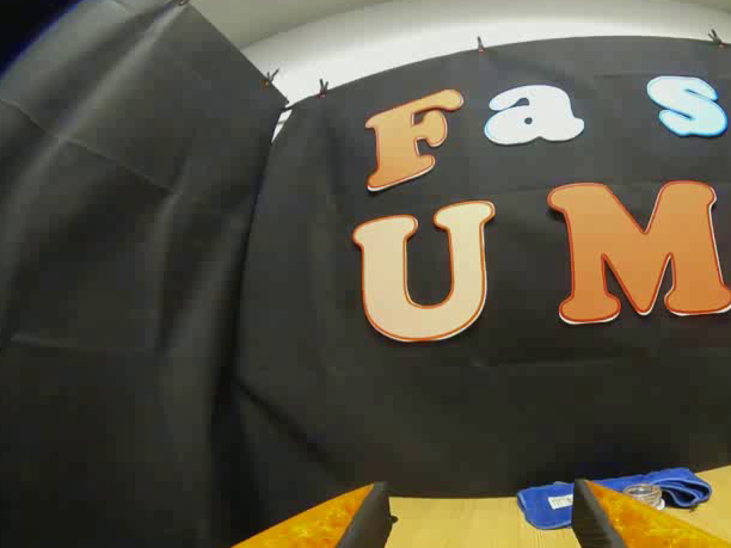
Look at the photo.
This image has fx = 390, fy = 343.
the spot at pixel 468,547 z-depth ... 0.422 m.
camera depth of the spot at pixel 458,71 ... 1.057 m.
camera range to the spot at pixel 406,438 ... 0.719 m.
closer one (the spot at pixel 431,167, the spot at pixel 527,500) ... The spot at pixel 527,500.
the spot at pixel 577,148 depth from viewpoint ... 0.761 m.
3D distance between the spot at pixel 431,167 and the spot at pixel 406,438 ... 0.729 m.
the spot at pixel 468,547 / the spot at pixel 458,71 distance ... 1.381 m.
